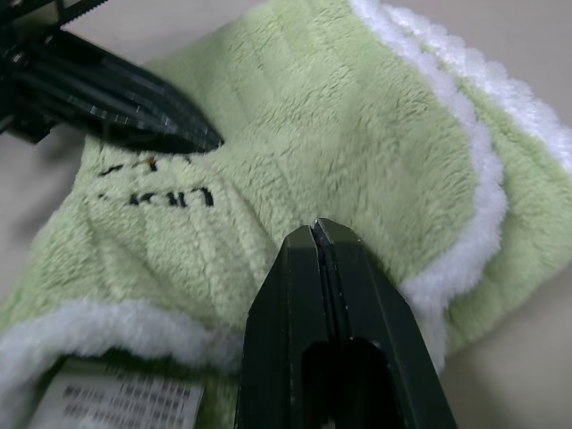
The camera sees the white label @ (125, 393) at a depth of 6.5 centimeters.
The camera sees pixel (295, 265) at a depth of 6.9 centimeters.
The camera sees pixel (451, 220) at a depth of 7.9 centimeters.
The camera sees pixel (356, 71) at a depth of 11.6 centimeters.
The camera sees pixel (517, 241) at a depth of 7.9 centimeters.
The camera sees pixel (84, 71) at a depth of 12.3 centimeters.
